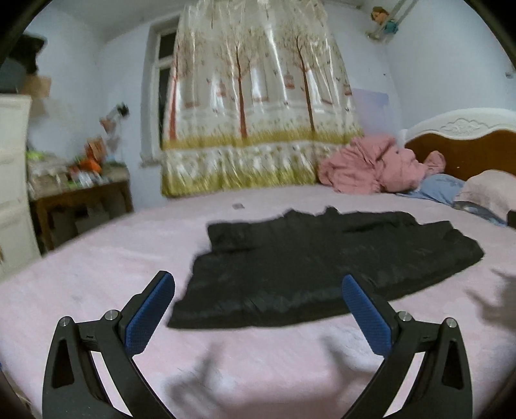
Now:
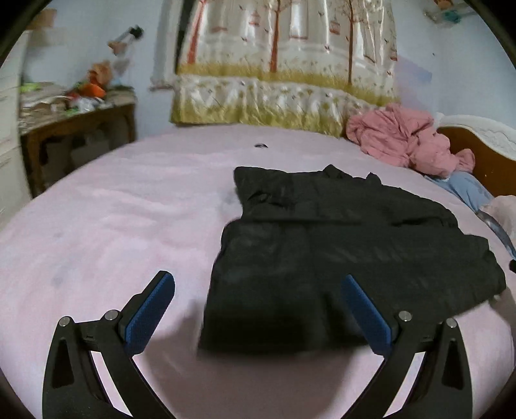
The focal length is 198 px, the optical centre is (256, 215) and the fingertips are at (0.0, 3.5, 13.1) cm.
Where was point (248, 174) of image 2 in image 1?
[216, 226]
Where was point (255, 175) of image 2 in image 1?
[221, 226]
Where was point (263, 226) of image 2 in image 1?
[217, 256]
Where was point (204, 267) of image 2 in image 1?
[181, 287]
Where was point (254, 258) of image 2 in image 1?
[207, 273]
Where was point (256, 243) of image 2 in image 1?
[210, 265]
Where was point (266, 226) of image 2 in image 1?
[219, 256]
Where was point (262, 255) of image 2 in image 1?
[213, 270]
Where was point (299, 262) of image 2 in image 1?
[235, 272]
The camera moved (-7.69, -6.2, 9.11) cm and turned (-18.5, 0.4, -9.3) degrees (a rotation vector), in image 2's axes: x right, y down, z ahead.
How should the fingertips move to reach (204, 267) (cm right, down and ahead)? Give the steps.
Match in image 1: (181, 287)
Lens distortion: too large to triangulate
Depth ≈ 21.0 cm
Right of the camera ≈ -5.7 cm
Down from the camera ≈ 5.9 cm
From the fingertips = (right, down, depth) - fingertips = (-5.7, 5.9, 21.0) - (0.0, 3.5, 13.1) = (-5.7, 2.4, 7.9) cm
Between the fingers? no
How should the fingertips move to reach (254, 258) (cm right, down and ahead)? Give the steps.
Match in image 1: (207, 273)
Lens distortion: small
Without the rotation = (207, 273) rotated by (18.5, -0.4, 9.3) degrees = (204, 199)
Shift in y = 199 - 258 = -59 px
Pixels from centre = 199 - 215 = -16 px
Depth = (focal length · move down - pixels from centre · move ahead) / shift = (198 · (-6.2) - (-16) · 9.11) / (-59) = (-1227.6 - (-145.76)) / (-59) = -1081.84 / (-59) = 18.3 cm
Right of the camera ≈ -0.1 cm
Down from the camera ≈ 4.1 cm
From the fingertips = (right, down, depth) - fingertips = (-0.1, 4.1, 18.3) - (0.0, 3.5, 13.1) = (-0.1, 0.6, 5.2) cm
Between the fingers? no
